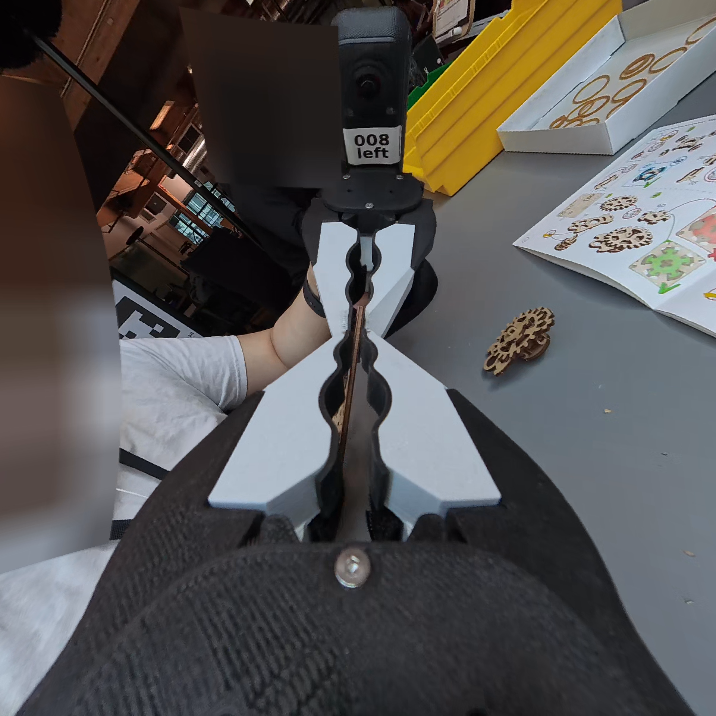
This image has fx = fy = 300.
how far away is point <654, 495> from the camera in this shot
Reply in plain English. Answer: It's roughly 140 millimetres from the lens.
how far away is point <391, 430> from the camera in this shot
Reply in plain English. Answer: It's roughly 81 millimetres from the lens.
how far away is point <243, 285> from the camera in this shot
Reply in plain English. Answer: It's roughly 1250 millimetres from the lens.
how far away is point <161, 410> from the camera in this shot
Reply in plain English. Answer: It's roughly 359 millimetres from the lens.
